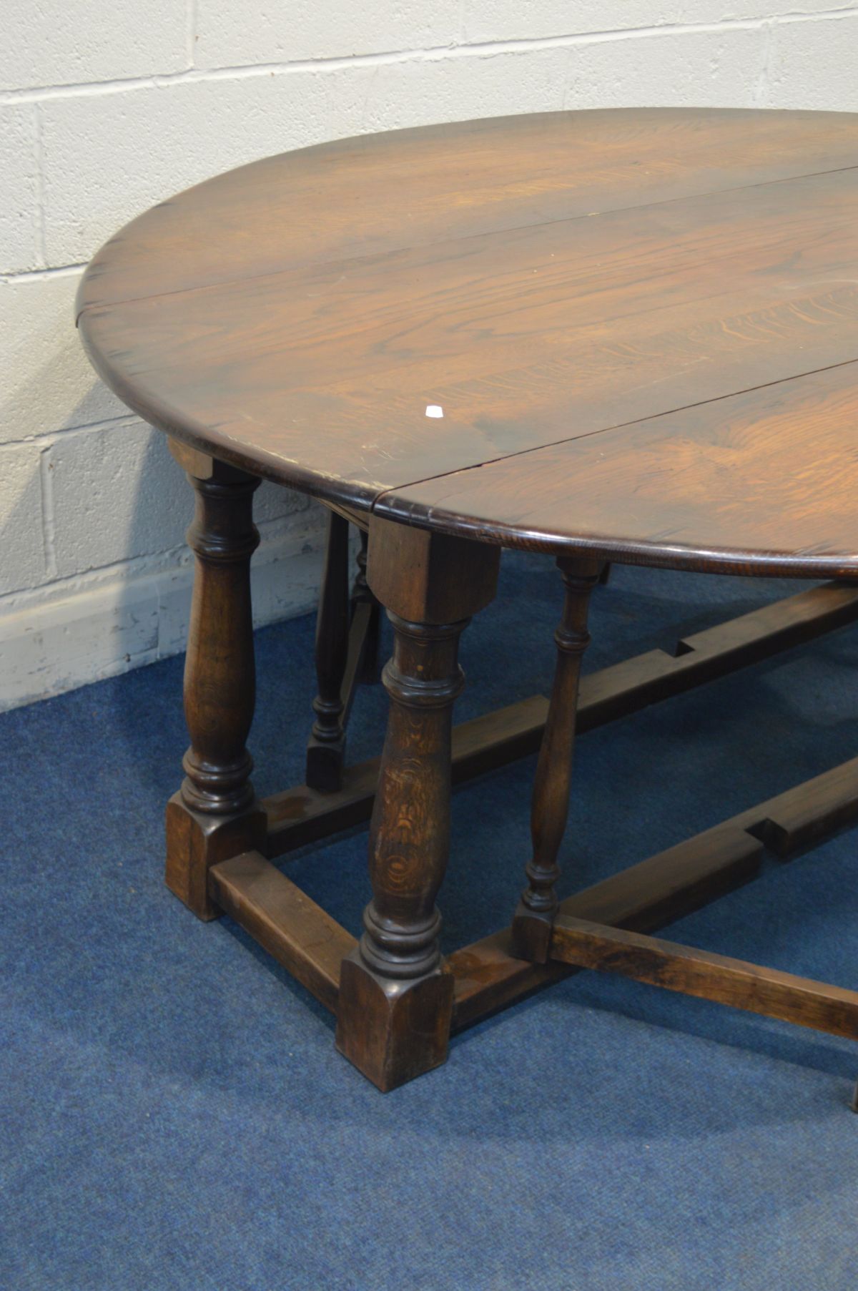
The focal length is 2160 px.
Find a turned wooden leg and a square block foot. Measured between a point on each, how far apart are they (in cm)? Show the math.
Turned wooden leg: at (410, 807), depth: about 203.8 cm
Square block foot: at (392, 1023), depth: about 210.2 cm
Offset in the image plane: about 21.5 cm
Depth offset = 210.2 - 203.8 = 6.4 cm
Distance = sqrt(offset in the image plane^2 + depth offset^2) = sqrt(21.5^2 + 6.4^2) = 22.4 cm
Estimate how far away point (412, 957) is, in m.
2.110
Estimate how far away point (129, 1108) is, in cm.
210.9
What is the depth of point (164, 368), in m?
1.899
